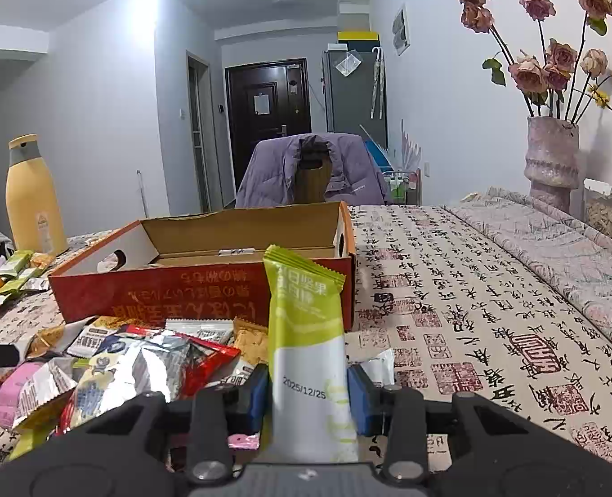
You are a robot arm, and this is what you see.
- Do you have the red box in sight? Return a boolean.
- True
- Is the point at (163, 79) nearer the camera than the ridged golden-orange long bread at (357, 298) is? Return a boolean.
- Ridged golden-orange long bread not visible
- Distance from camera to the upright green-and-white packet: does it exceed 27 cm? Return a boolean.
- False
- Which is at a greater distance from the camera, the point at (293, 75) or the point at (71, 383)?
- The point at (293, 75)
